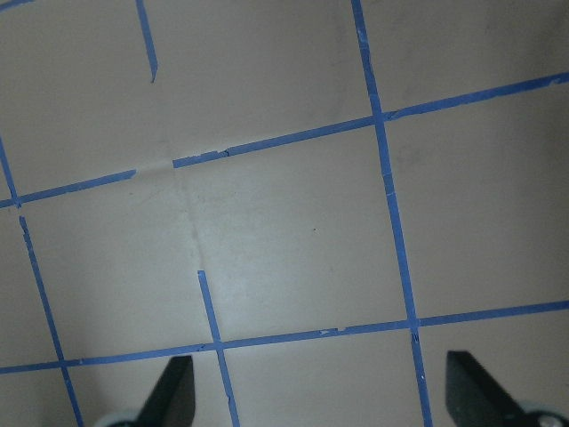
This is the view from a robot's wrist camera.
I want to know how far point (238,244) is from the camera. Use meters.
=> 0.511 meters
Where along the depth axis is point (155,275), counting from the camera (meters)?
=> 0.540 meters
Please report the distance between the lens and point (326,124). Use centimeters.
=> 46.8 centimeters
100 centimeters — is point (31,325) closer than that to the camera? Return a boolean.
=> true
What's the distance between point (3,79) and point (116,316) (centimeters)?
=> 34.5 centimeters
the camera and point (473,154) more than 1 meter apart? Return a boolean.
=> false
